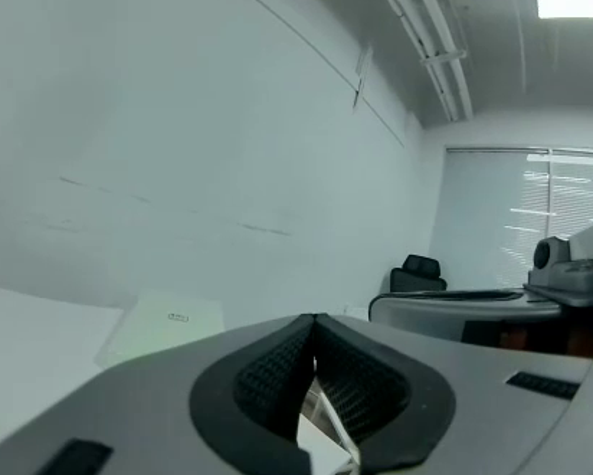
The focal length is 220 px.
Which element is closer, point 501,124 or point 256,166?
point 256,166

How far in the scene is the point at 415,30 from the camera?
3.290 ft

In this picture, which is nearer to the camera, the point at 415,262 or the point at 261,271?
the point at 261,271

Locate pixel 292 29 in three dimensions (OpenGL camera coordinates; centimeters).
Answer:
(-3.8, 110.9, -85.6)

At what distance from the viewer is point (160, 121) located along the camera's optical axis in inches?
25.63

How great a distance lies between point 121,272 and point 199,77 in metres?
0.798

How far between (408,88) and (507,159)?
4.101 ft

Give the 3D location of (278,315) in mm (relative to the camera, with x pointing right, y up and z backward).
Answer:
(-103, -445, -1218)

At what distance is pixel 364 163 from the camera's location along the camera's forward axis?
145.5 centimetres

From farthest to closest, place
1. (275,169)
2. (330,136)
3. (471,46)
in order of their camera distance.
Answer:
(471,46), (330,136), (275,169)

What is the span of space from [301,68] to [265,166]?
59.5cm

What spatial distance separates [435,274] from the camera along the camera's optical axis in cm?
170.0

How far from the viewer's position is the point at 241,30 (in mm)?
709

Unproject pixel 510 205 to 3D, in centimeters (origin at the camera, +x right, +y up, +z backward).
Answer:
(197.4, 23.4, -147.6)

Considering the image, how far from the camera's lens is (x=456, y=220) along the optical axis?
1.834 meters

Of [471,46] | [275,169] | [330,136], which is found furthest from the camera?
[471,46]

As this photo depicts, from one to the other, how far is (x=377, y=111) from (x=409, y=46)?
1259 mm

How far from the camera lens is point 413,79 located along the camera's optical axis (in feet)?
5.972

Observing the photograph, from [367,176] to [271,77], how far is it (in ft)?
3.174

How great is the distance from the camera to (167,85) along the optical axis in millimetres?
623

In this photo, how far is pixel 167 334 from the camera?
1.543 feet

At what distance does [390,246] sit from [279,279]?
125.6cm

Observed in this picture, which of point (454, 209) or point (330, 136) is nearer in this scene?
point (330, 136)
